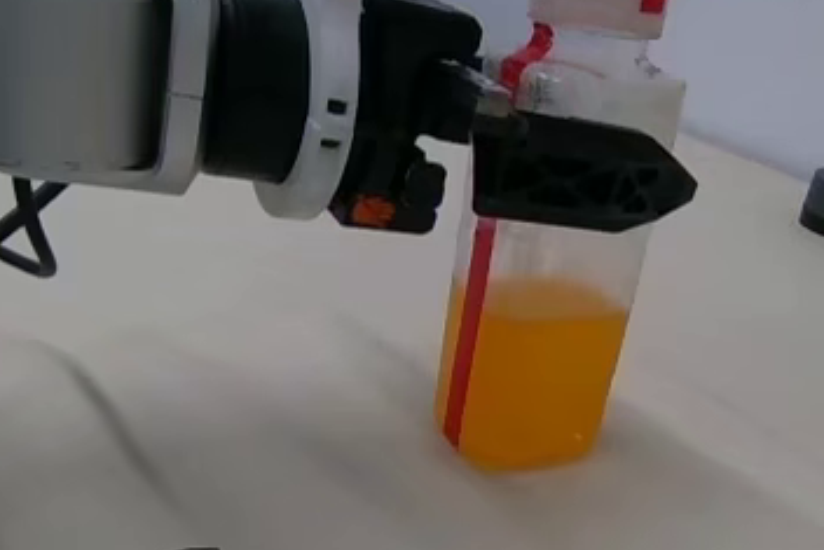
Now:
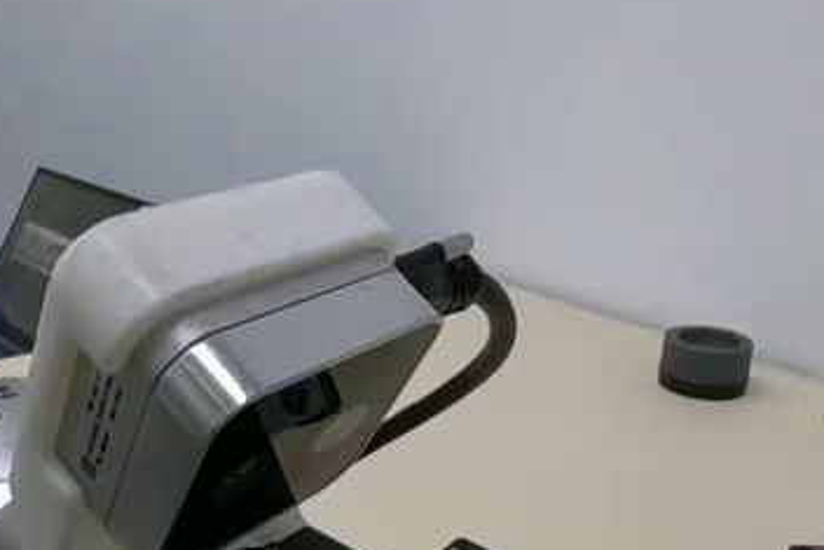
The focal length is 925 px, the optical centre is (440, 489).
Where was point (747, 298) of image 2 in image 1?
out of view
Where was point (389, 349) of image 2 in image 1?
out of view
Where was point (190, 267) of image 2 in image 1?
out of view
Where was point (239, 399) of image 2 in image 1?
out of view
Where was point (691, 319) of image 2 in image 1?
out of view
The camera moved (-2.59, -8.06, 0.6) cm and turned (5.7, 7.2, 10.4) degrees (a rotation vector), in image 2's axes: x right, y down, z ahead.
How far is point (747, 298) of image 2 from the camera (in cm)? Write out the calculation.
Match in image 1: out of view, so can't triangulate
Depth ≈ 73.5 cm
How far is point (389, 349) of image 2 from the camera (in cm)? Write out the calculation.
Match in image 1: out of view, so can't triangulate
Depth ≈ 12.7 cm
